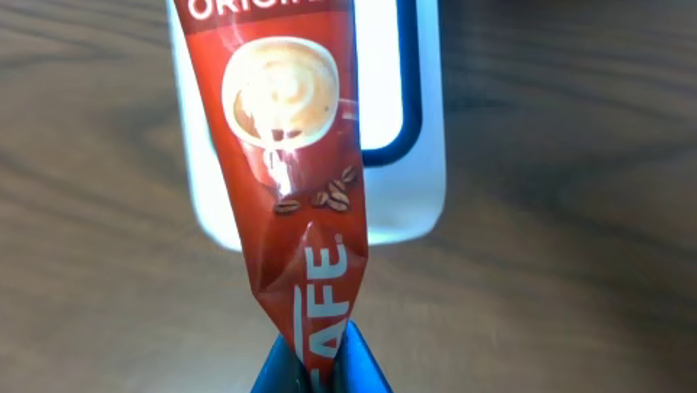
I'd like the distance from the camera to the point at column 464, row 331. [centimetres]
about 21.4 centimetres
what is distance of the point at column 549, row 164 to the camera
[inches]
about 8.9 inches
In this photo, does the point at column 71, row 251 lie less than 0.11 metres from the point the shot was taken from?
no
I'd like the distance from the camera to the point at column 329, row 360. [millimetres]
about 75 millimetres
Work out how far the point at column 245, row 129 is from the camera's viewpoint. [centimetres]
about 7.1 centimetres
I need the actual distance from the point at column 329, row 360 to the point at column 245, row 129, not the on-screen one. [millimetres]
about 39 millimetres
